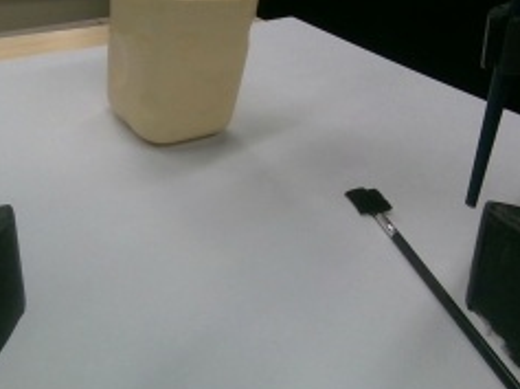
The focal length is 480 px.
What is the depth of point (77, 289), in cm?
23.7
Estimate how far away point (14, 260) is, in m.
0.083
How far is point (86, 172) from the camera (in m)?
0.315
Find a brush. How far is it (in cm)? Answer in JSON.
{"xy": [367, 198], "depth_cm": 33.7}
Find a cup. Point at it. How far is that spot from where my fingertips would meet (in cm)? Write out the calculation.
Where the fingertips would meet: pixel (238, 223), depth ≈ 11.4 cm
Cup: pixel (183, 9), depth ≈ 28.9 cm
Ahead = object depth - fingertip depth = 28.9 - 11.4 = 17.5 cm
Right of the fingertips ≈ -1.9 cm
Down from the fingertips ≈ -11.8 cm
Distance = √(ahead² + right² + down²) = √(17.5² + (-1.9)² + (-11.8)²) = 21.2 cm
